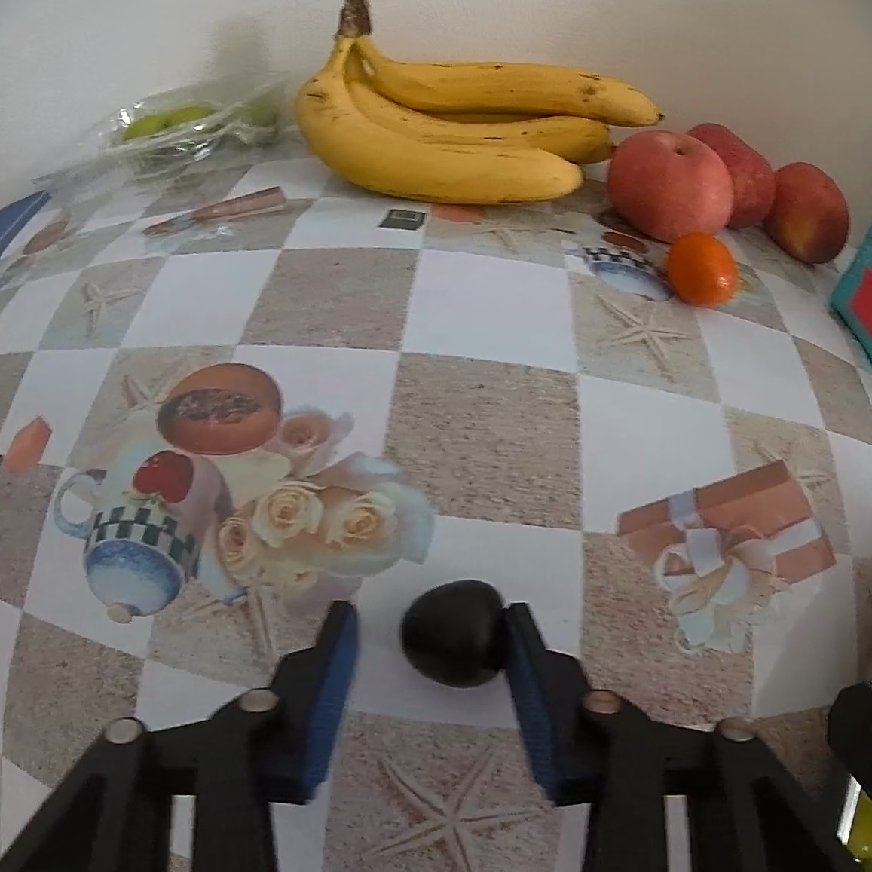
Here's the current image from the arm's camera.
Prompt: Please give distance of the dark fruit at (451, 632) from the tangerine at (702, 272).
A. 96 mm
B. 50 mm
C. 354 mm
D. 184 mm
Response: D

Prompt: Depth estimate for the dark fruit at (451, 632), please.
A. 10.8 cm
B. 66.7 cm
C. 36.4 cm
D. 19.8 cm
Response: A

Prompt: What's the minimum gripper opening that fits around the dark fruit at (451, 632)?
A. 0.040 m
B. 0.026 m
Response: B

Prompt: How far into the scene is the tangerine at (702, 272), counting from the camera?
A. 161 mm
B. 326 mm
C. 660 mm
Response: A

